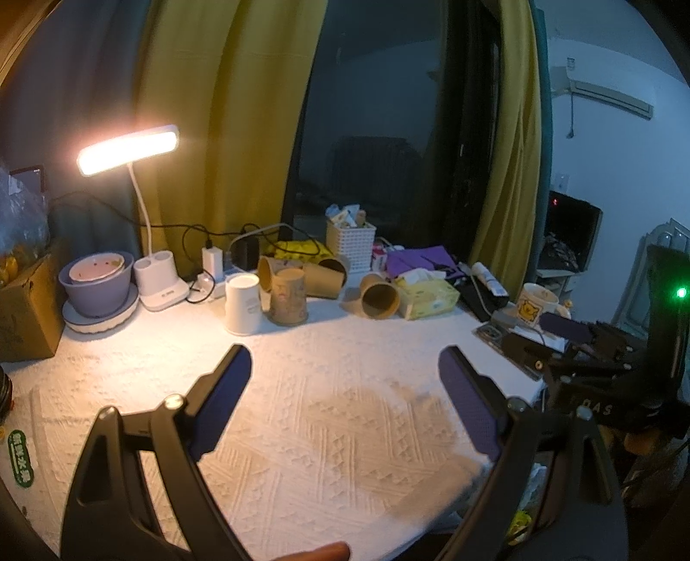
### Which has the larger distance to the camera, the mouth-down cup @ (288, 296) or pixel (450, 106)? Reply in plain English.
I'd go with pixel (450, 106).

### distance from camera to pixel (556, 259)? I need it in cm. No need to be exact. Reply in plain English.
119 centimetres, roughly.

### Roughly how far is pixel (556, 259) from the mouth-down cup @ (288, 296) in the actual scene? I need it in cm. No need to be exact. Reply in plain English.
Straight line: 157 centimetres.

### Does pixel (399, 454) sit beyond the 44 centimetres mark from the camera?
no

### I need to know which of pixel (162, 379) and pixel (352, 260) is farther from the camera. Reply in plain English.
Probably pixel (352, 260).

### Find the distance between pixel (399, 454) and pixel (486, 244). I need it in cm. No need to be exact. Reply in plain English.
About 107 centimetres.

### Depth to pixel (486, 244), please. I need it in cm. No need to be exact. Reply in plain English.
About 106 centimetres from the camera.

